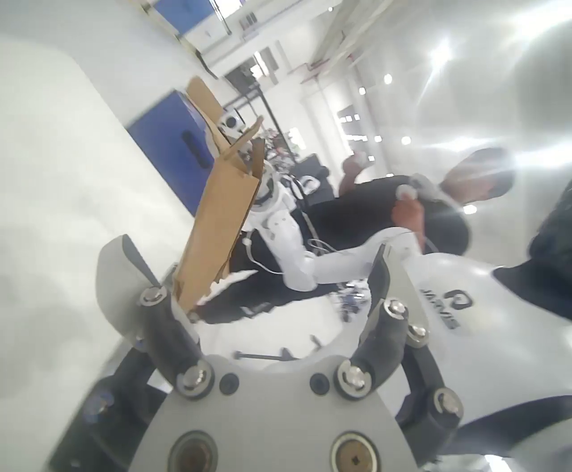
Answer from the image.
Q1. Along the viewing direction, how far away is the spot at pixel x=412, y=85?
[A] 9.403m
[B] 4.562m
A1. [B] 4.562m

Q2. closest to cam between the spot at pixel x=150, y=198 and the spot at pixel x=174, y=103?
[A] the spot at pixel x=174, y=103
[B] the spot at pixel x=150, y=198
A2. [B] the spot at pixel x=150, y=198

Q3. Relative to the camera, is the spot at pixel x=115, y=95 farther off than the spot at pixel x=185, y=434?
[A] No
[B] Yes
A3. [B] Yes

Q4. how far is the spot at pixel x=150, y=198 from the spot at pixel x=412, y=85 in real life
[A] 2.847m
[B] 4.189m
[C] 6.165m
[D] 1.935m
A4. [C] 6.165m

Q5. Which sits closer to the camera, the spot at pixel x=500, y=234 or the spot at pixel x=90, y=216, in this frame?
[A] the spot at pixel x=90, y=216
[B] the spot at pixel x=500, y=234
A5. [A] the spot at pixel x=90, y=216

Q6. dist the spot at pixel x=90, y=216 to the spot at pixel x=185, y=434?
[A] 0.494m
[B] 0.300m
A6. [A] 0.494m

